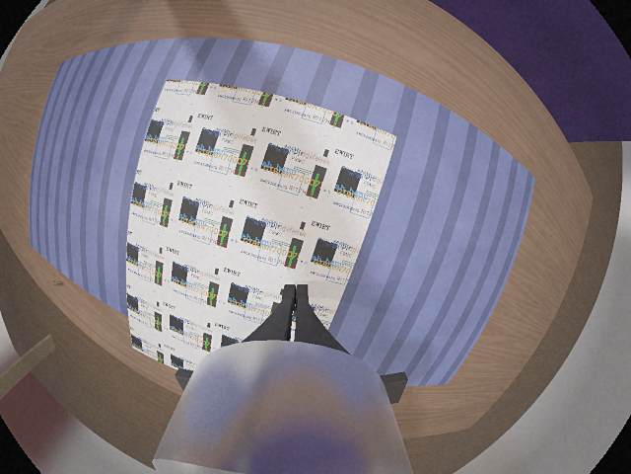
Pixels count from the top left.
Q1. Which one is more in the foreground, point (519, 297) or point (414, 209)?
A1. Point (414, 209).

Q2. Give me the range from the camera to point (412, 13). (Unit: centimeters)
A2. 13.4 cm.

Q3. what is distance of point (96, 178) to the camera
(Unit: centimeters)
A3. 14.8 cm.

